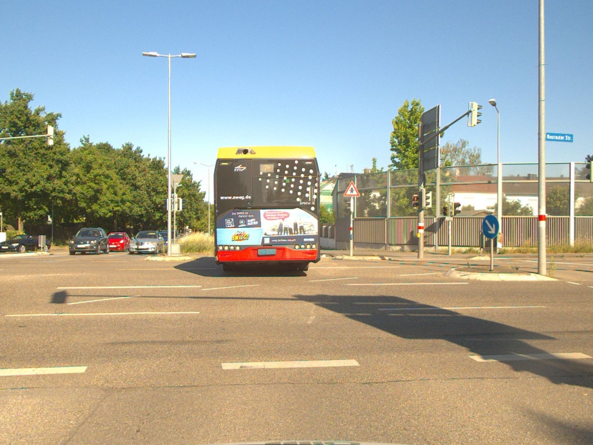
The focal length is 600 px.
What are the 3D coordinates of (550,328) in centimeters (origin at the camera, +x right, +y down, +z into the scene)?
(355, 141, 845)

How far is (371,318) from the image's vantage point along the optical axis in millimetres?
9023

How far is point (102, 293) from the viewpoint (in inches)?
465

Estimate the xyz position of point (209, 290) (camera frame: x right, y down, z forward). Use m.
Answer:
(-1.77, 1.32, 12.17)

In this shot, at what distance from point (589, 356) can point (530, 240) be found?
102ft

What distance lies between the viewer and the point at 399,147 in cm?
4347

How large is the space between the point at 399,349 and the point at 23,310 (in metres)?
6.22

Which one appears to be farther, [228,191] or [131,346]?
[228,191]

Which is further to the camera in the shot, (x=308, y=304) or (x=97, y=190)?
(x=97, y=190)

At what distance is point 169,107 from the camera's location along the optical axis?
2655 cm

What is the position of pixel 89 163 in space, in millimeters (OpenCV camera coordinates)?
(-22395, -6100, 64140)

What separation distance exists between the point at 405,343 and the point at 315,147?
7.42m

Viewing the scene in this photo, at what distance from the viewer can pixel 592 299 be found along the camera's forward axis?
36.8ft

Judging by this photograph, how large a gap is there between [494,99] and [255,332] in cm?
3048

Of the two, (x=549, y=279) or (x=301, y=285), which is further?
(x=549, y=279)

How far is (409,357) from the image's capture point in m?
6.79

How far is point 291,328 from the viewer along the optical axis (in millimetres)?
8291

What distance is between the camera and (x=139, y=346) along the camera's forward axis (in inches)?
280

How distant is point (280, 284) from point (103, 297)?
12.7 feet

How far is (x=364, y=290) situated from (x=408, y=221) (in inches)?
1150

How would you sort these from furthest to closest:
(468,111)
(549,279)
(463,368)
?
(468,111) → (549,279) → (463,368)

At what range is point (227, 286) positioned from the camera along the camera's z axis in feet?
42.3

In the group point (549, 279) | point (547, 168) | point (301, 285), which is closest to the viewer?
point (301, 285)
